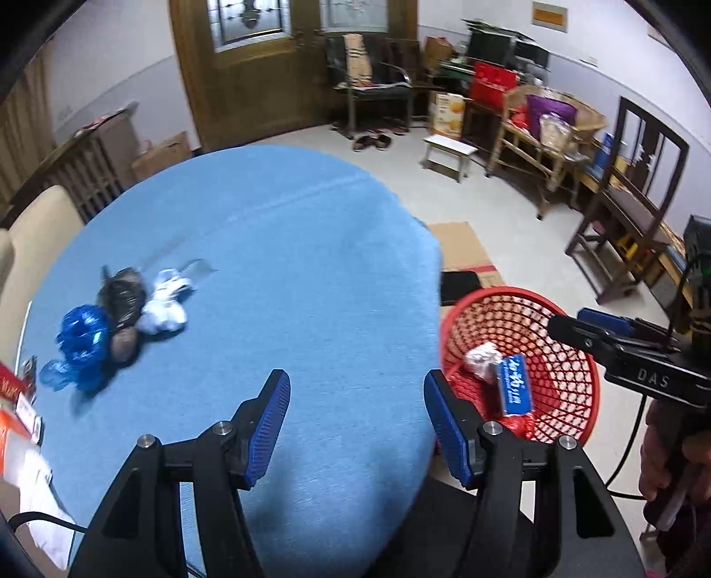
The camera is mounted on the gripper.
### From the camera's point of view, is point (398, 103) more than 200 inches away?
no

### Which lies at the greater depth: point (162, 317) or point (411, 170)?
point (411, 170)

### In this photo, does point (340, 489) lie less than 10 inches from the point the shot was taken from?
yes

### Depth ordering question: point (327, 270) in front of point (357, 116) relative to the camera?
yes

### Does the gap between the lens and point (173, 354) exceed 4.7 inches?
yes

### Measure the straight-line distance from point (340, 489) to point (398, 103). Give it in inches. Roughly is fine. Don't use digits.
one hundred thirteen inches

